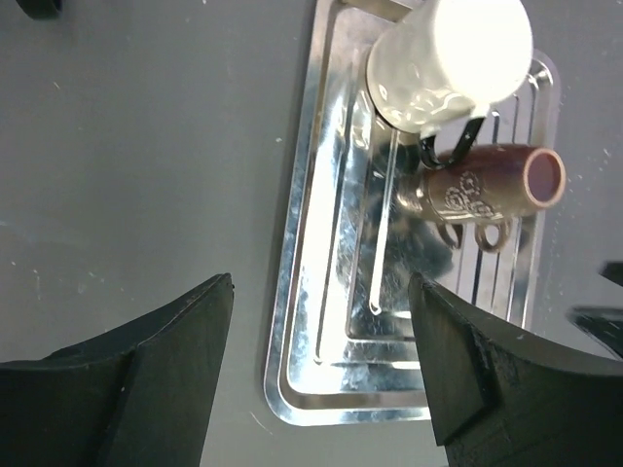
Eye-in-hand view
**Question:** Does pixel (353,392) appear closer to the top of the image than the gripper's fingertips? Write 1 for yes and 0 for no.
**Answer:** 0

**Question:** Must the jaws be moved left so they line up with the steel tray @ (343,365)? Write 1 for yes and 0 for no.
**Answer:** 0

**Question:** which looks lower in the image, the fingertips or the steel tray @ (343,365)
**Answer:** The steel tray @ (343,365)

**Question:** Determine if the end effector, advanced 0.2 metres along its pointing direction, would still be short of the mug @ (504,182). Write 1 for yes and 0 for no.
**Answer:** 0

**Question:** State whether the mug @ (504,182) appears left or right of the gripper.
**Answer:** Right

